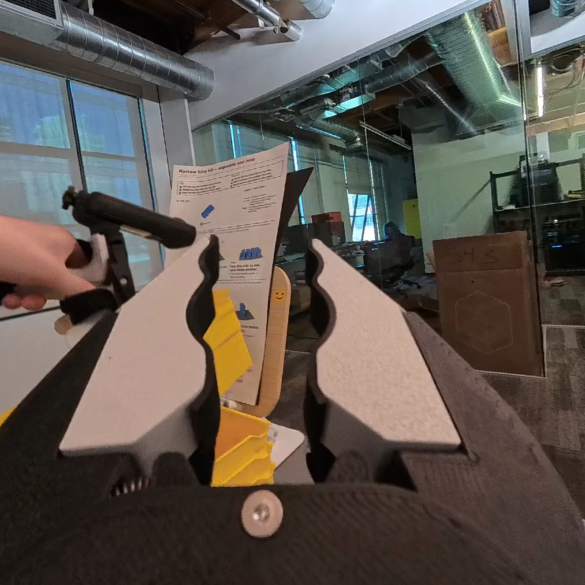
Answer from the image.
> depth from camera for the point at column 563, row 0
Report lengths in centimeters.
237.3 cm from the camera.
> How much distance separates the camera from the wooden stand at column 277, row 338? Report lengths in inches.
That's 21.1 in.
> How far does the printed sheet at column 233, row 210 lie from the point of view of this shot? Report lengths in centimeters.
Its depth is about 64.0 cm.
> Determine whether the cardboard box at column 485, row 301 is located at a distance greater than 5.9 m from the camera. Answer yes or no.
No
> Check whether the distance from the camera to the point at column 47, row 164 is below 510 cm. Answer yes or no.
Yes
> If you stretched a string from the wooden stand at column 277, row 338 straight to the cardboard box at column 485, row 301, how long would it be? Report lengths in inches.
I get 94.5 in.
